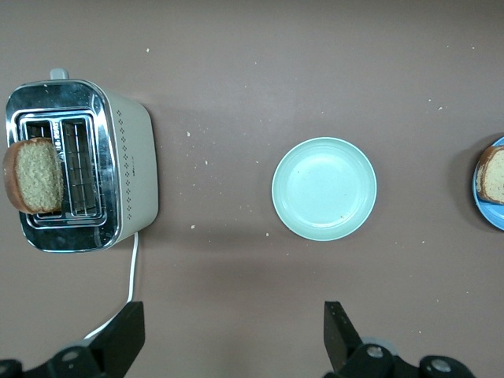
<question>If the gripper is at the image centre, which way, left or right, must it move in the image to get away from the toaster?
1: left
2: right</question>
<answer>2</answer>
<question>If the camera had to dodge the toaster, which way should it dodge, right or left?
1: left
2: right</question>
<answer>2</answer>
